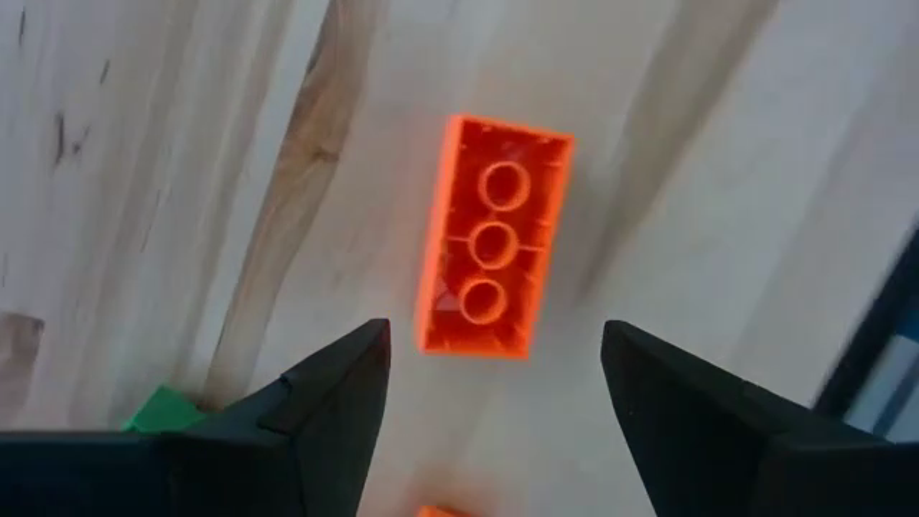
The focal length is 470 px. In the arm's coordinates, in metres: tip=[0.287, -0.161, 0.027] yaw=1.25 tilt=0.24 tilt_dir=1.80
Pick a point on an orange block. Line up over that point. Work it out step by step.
Orange block: pixel (493, 240)
Where the gripper would land: (480, 309)
Offset right in the picture: about 0.004 m
Offset up in the picture: about 0.018 m
Picture right, in the arm's axes = (cos(yaw), sin(yaw)) = (cos(1.25), sin(1.25)) = (0.315, 0.949)
Picture up, in the arm's axes = (-sin(yaw), cos(yaw)) = (-0.949, 0.315)
Move = offset right * picture right + offset up * picture up = 0.004 * (0.315, 0.949) + 0.018 * (-0.949, 0.315) = (-0.016, 0.009) m
Target = tip + move = (0.287, -0.161) + (-0.016, 0.009) = (0.271, -0.152) m
Length of the move = sqrt((-0.016)^2 + 0.009^2) = 0.018 m
Lined up before the move (within 0.02 m)? 0.018 < 0.02, so yes
